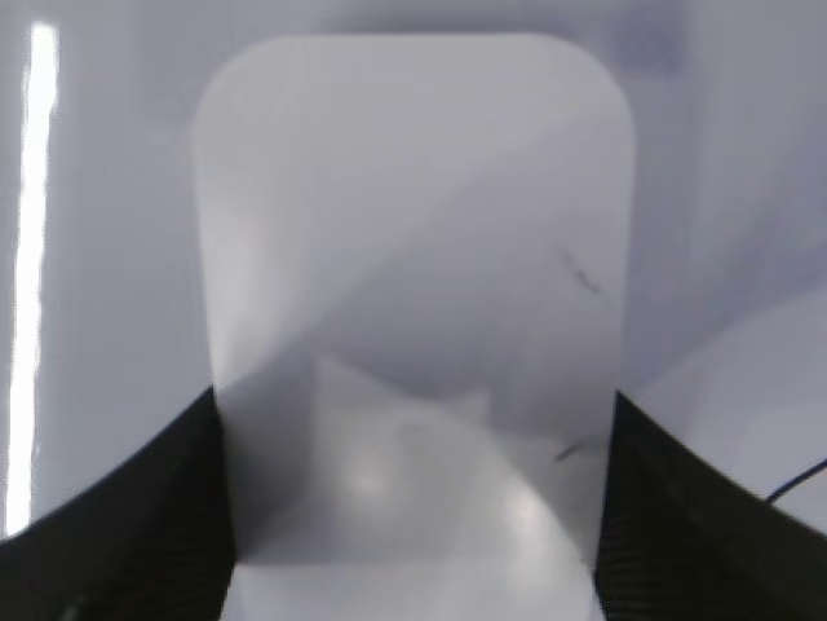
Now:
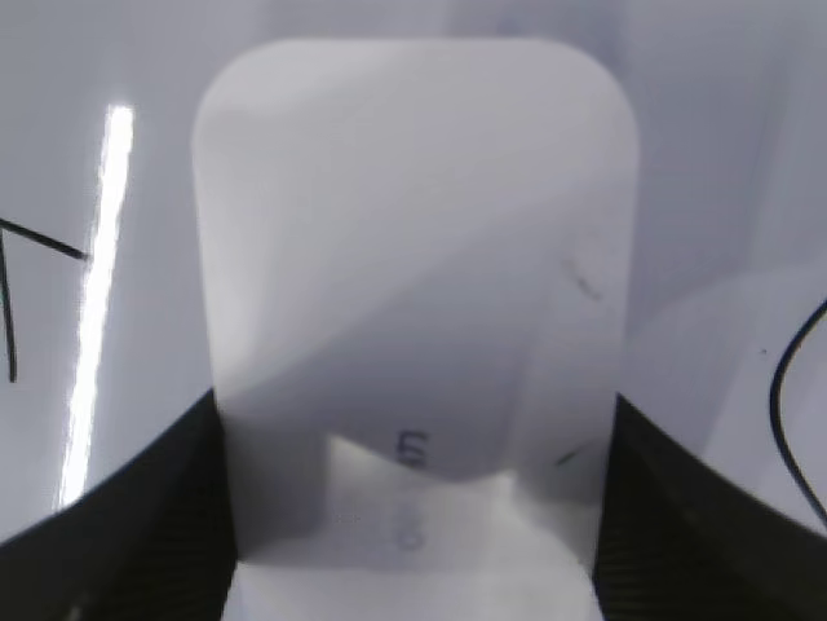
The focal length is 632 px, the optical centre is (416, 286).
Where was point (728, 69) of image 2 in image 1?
[707, 264]
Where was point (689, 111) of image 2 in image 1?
[657, 309]
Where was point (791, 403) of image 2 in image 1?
hidden
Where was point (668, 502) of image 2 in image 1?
on the gripper
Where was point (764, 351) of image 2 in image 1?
hidden
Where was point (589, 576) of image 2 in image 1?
moved
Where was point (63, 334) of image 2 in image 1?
out of view
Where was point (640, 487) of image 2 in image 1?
on the gripper
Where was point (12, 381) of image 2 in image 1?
out of view
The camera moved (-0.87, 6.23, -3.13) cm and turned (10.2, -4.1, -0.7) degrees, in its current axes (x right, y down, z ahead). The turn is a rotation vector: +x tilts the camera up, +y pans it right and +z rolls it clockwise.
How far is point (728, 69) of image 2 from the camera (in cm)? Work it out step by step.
In image 1: (707, 264)
Lens distortion: small
Without the rotation = (707, 264) rotated by (-10.2, 4.1, 0.7) degrees = (767, 383)
Shift in y = 383 - 69 = 314 px
Pixels from centre = 383 - 286 = 97 px
Depth = (focal length * move down - pixels from centre * move ahead) / shift = (632 * 6.23 - 97 * (-3.13)) / 314 = (3937.36 - (-303.61)) / 314 = 4240.97 / 314 = 13.5 cm
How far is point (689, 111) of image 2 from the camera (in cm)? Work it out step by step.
In image 1: (657, 309)
Lens distortion: small
Without the rotation = (657, 309) rotated by (-10.2, 4.1, 0.7) degrees = (716, 430)
Shift in y = 430 - 111 = 319 px
Pixels from centre = 430 - 286 = 144 px
Depth = (focal length * move down - pixels from centre * move ahead) / shift = (632 * 6.23 - 144 * (-3.13)) / 319 = (3937.36 - (-450.72)) / 319 = 4388.08 / 319 = 13.8 cm
